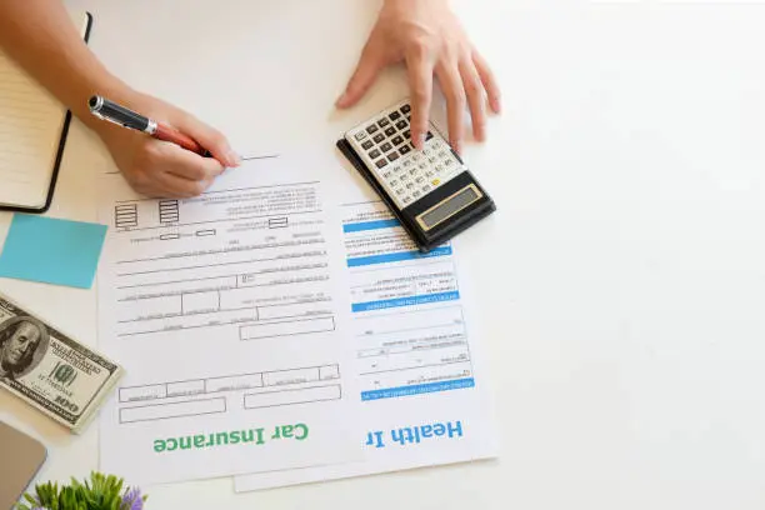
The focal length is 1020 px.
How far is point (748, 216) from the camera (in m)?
0.848
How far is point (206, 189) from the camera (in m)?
0.840
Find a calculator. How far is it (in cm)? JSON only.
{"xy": [416, 176], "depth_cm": 84.1}
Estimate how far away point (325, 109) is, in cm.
86.9
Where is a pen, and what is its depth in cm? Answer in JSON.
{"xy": [143, 124], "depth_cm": 79.8}
